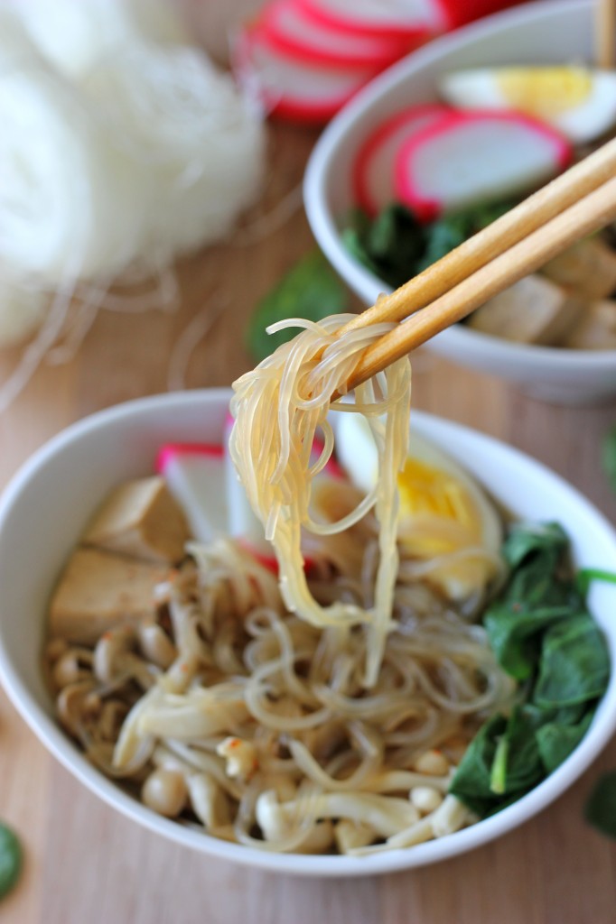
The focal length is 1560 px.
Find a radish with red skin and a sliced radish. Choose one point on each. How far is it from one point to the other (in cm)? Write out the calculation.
Radish with red skin: at (220, 494), depth ≈ 38.7 cm
Sliced radish: at (476, 161), depth ≈ 44.3 cm
Gap across the image ≈ 11.7 cm
Depth gap = 44.3 − 38.7 = 5.6 cm
Straight-line distance = √(gap across the image² + depth gap²) = √(11.7² + 5.6²) = 13.0 cm
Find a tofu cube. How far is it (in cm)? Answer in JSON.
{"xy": [102, 594], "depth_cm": 37.3}
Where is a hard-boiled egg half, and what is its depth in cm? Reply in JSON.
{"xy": [432, 510], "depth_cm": 37.1}
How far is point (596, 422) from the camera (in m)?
0.427
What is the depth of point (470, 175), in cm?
44.2
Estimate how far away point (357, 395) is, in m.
0.316
